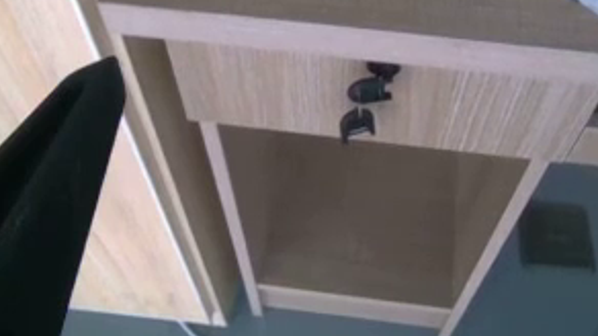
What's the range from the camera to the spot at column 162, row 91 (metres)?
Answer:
0.541
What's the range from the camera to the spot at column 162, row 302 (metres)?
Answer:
0.879
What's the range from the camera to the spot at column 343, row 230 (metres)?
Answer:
0.960
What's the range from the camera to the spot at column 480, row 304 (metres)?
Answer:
1.051
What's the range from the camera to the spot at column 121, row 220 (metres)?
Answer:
0.675
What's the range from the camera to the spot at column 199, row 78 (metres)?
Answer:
0.482
